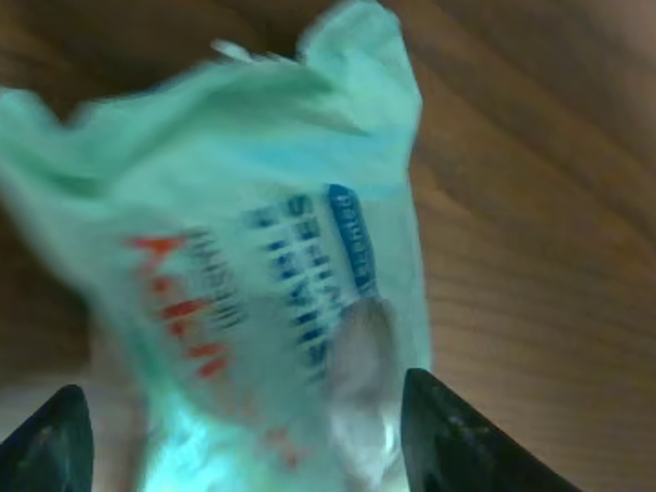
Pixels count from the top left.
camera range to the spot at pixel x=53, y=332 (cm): 10
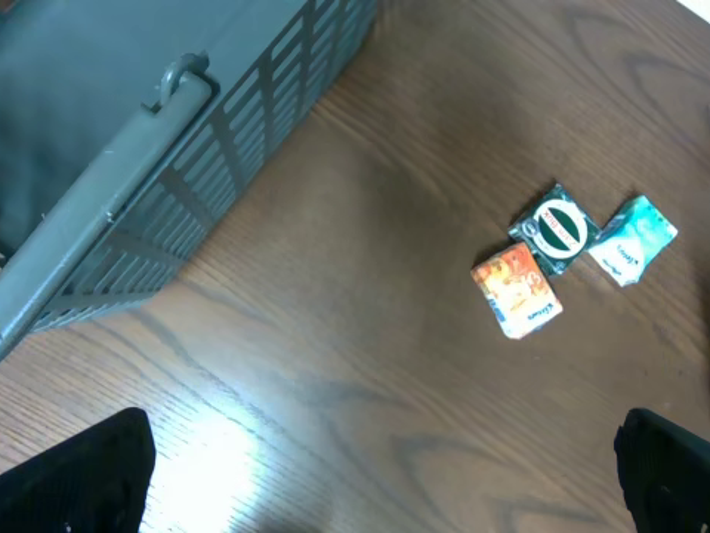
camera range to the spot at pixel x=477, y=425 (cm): 44
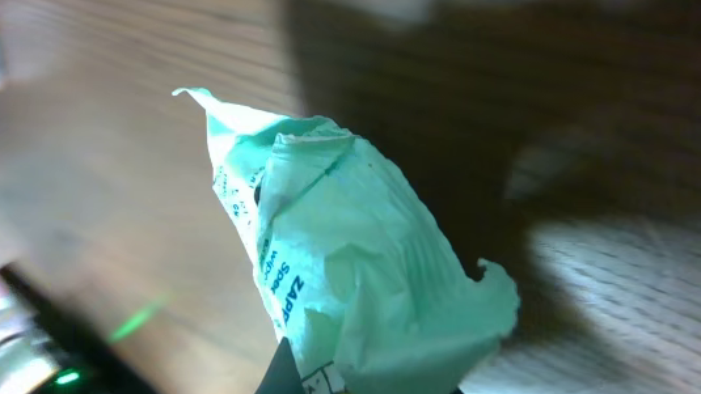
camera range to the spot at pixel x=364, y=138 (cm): 10
